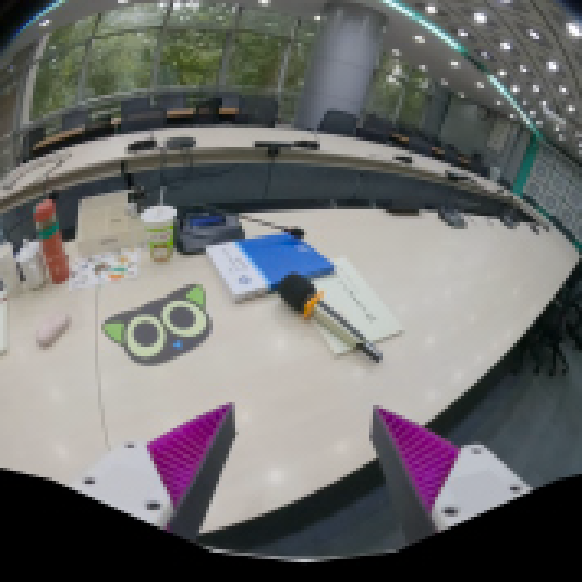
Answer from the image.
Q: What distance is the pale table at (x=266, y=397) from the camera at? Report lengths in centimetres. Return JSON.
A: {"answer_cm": 47.9}
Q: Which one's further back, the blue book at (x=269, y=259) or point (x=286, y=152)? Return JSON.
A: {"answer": "point (x=286, y=152)"}
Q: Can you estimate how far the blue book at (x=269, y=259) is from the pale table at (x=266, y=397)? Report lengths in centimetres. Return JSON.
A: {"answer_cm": 37.3}
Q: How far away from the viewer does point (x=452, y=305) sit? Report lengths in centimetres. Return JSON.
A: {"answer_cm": 80.3}
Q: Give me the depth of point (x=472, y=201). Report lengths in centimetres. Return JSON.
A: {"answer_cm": 371.1}
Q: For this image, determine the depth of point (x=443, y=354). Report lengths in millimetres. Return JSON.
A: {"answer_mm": 633}
